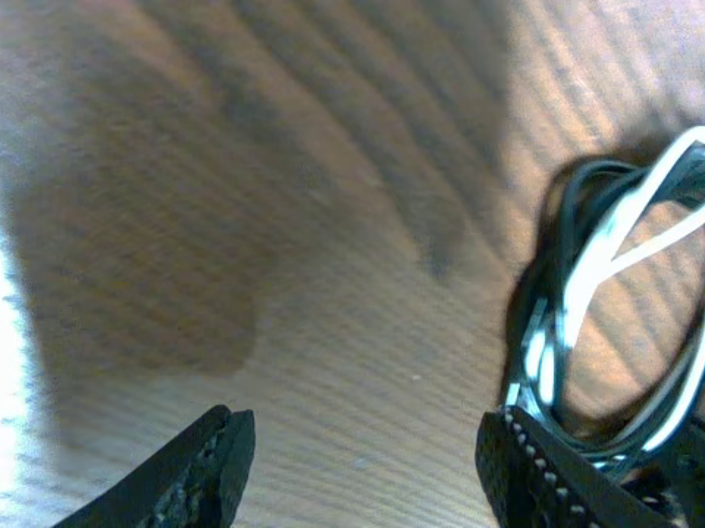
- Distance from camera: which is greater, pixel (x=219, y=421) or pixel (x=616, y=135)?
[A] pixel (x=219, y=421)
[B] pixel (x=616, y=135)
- B
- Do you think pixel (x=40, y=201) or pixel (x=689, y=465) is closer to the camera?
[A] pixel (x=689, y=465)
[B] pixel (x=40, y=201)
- B
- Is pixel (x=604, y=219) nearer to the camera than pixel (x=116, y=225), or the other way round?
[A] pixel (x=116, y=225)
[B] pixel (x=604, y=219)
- A
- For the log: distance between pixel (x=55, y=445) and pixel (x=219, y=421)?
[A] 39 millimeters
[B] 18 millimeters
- A
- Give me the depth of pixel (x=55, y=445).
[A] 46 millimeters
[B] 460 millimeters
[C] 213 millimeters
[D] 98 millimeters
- D
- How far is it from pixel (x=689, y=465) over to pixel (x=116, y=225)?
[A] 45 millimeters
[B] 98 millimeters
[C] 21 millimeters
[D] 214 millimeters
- D
